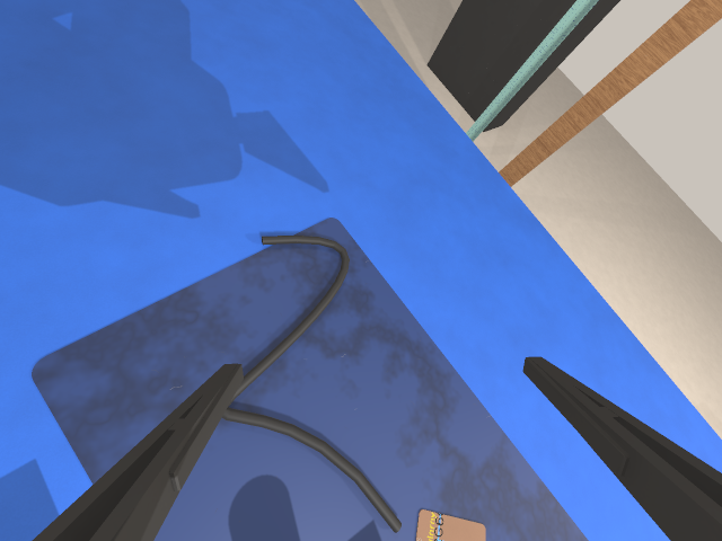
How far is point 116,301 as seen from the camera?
0.176 meters

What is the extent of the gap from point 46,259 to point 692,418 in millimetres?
622

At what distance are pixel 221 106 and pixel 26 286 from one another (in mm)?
201

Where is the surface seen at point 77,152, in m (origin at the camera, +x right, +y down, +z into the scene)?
(-0.201, -0.084, 0.203)

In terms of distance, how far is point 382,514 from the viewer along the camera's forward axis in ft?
0.579

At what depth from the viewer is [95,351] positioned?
0.162m

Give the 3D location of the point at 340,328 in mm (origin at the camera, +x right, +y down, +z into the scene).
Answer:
(-16, 45, 220)

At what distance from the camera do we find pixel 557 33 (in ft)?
4.076

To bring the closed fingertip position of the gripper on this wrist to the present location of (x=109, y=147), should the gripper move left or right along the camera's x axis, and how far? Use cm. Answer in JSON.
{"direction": "left", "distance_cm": 19.5}

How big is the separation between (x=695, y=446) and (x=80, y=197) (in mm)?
620

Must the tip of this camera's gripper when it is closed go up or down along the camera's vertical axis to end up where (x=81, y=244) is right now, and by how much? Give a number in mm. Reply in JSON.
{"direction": "up", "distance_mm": 49}

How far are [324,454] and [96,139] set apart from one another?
27.6cm

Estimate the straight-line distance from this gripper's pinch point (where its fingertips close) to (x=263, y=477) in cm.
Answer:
13.2

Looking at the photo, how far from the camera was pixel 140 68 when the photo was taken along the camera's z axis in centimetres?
25.0

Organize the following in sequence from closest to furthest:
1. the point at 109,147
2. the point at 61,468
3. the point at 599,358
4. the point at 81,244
the point at 61,468
the point at 81,244
the point at 109,147
the point at 599,358

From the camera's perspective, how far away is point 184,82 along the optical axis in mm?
261

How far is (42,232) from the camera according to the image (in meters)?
0.176

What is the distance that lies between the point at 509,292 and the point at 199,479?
30.3 cm

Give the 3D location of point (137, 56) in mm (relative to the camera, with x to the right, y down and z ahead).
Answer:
(-199, -190, 253)

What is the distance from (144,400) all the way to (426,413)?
0.185 metres

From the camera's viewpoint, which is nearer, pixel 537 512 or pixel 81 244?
pixel 81 244

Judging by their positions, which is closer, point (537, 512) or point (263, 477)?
point (263, 477)

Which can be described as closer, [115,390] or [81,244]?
[115,390]

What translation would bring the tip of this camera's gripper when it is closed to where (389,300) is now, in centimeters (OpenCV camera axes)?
(1.7, -0.7, 15.1)

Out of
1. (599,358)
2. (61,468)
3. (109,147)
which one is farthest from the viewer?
(599,358)

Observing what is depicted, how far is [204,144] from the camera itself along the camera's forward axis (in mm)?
243

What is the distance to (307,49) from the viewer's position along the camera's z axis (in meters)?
0.348
